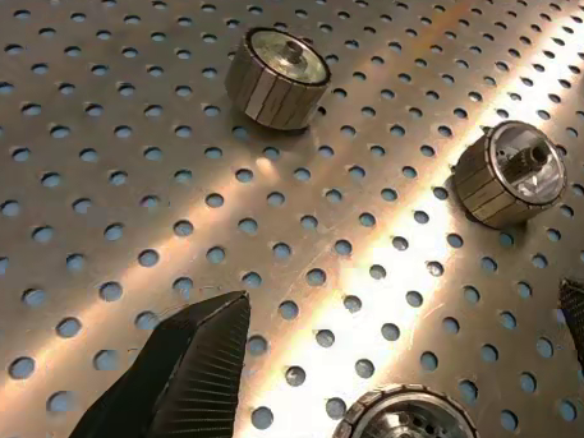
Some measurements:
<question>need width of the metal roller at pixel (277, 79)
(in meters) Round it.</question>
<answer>Maybe 0.04 m.</answer>
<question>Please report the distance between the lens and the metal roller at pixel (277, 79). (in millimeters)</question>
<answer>About 188 mm from the camera.</answer>
